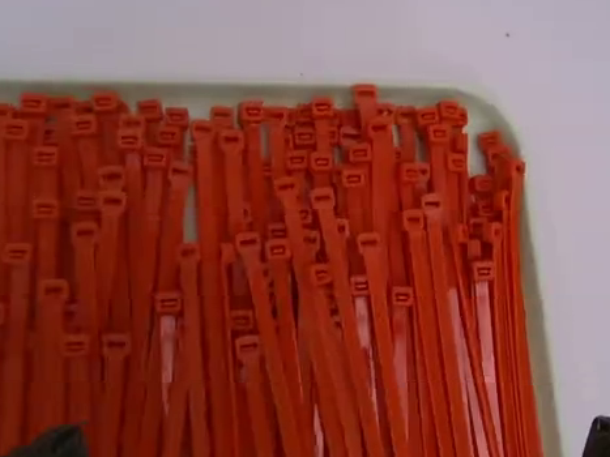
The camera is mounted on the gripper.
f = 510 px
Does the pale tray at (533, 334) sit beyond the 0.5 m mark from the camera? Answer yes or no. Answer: No
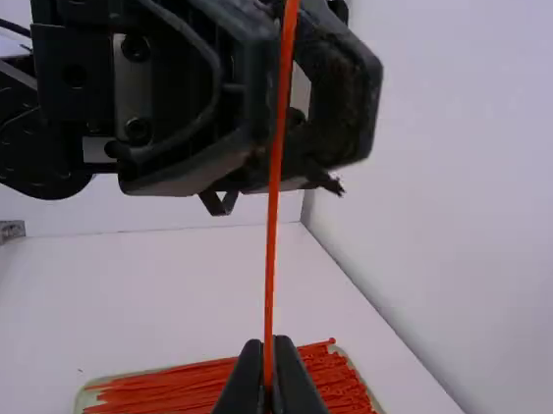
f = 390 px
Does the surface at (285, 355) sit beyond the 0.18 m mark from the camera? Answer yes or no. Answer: No
